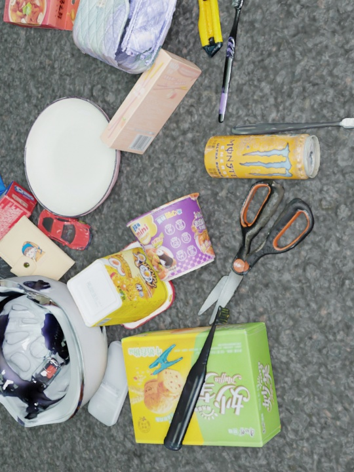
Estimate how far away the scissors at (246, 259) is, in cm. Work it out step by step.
Edges: (282, 186), (209, 322)
Real size parallel to the image plane ≈ 21.3 cm
Size in pixels = √((282 − 209)² + (322 − 186)²) = 154 px
Focal length ≈ 600 px
Depth = focal length × real size / size in pixels = 600 × 21.3 / 154 = 83.0 cm
